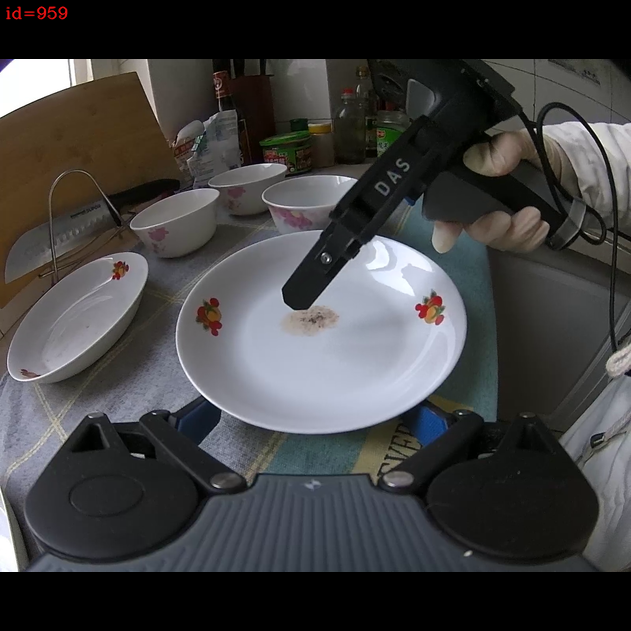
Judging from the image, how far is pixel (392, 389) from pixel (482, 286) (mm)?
155 mm

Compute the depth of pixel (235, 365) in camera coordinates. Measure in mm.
167 mm

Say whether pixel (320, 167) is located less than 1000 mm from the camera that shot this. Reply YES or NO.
YES

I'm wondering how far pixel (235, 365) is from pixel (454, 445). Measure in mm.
129 mm

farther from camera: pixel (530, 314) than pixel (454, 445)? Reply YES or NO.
YES

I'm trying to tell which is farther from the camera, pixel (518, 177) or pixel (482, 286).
pixel (482, 286)

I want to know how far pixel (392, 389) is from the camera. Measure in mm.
140 mm

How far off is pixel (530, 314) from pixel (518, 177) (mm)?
552 mm

